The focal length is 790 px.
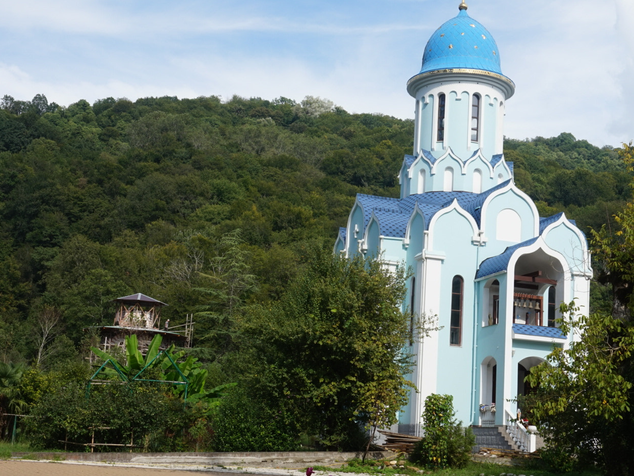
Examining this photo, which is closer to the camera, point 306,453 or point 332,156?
point 306,453

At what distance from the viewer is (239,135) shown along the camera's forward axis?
7996 cm

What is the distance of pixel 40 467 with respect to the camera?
15.4 metres

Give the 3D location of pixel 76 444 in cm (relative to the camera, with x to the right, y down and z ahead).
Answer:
(-573, 492, 1908)

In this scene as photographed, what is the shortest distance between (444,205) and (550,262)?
3969 millimetres

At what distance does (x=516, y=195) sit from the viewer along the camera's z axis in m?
26.4

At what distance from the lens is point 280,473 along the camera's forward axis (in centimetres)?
1616

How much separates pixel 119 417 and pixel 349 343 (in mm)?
5672

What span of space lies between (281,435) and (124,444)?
3705 mm

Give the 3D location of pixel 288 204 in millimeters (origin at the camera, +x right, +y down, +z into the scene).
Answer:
(-2194, -2617, 60756)

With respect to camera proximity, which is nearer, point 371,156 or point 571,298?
point 571,298

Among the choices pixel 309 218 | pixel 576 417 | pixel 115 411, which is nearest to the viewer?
pixel 576 417

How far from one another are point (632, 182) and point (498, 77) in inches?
590

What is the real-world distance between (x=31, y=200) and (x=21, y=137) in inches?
734

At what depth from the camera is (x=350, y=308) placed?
19641 mm

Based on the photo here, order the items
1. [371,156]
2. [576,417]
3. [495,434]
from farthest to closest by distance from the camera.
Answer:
[371,156], [495,434], [576,417]

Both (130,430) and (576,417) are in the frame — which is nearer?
(576,417)

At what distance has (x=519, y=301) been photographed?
84.9ft

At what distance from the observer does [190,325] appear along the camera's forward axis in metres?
39.5

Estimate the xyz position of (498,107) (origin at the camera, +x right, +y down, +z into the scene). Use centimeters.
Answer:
(696, -502, 2987)

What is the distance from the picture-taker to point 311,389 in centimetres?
1932

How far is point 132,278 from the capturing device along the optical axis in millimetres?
50687

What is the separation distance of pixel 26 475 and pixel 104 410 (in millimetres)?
5054
